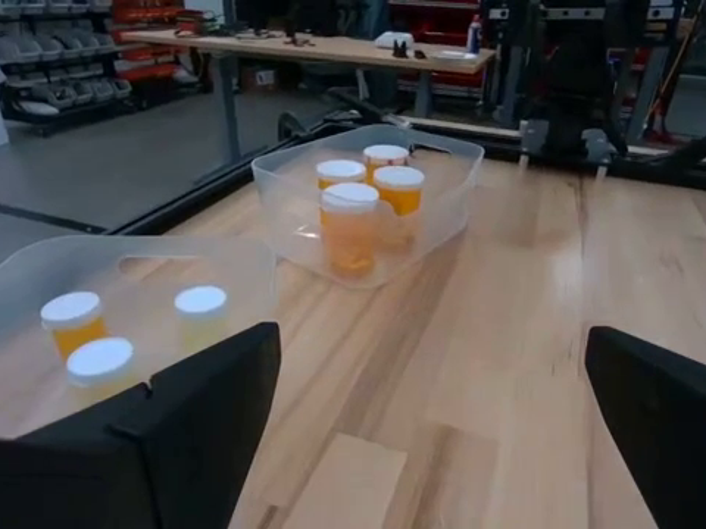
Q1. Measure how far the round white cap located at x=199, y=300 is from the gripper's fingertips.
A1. 19 cm

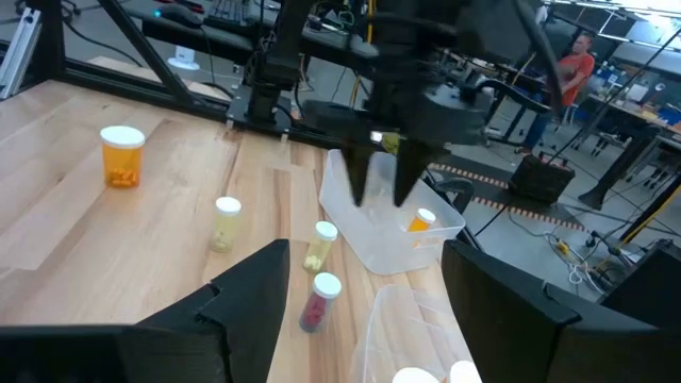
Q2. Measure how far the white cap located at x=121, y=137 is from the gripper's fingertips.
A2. 40 cm

